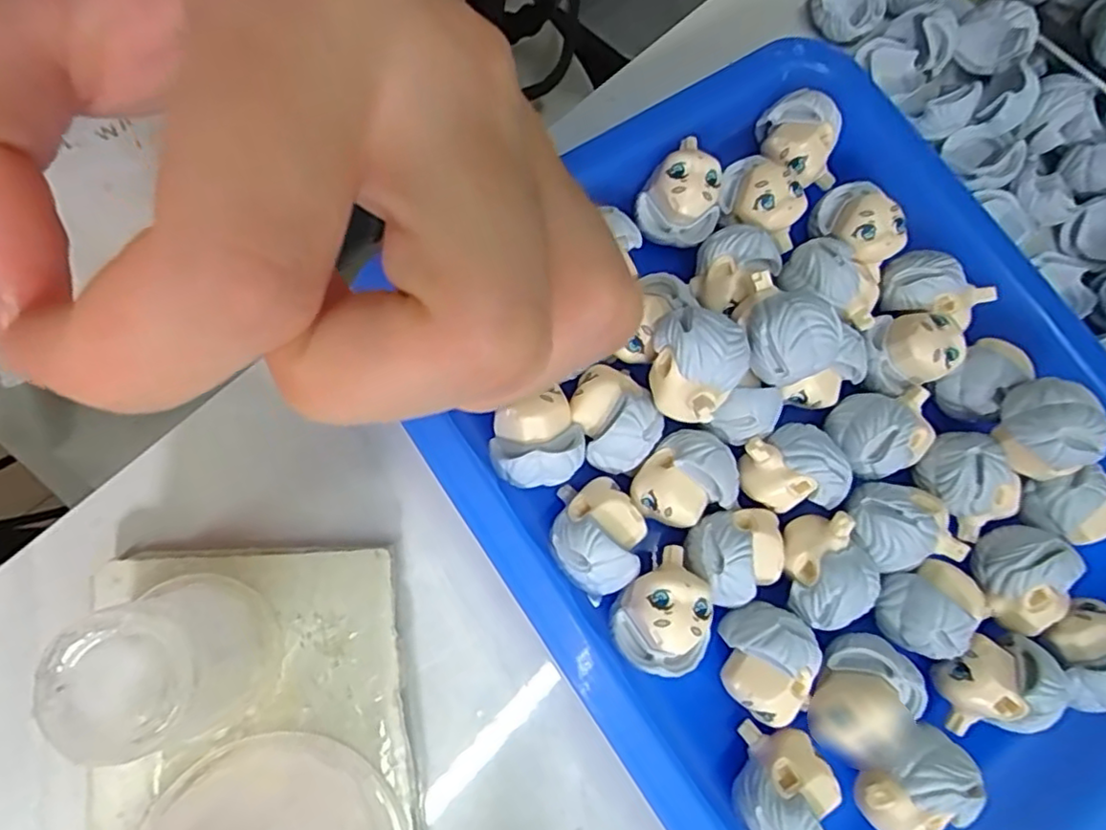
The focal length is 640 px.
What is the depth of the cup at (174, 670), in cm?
13.6
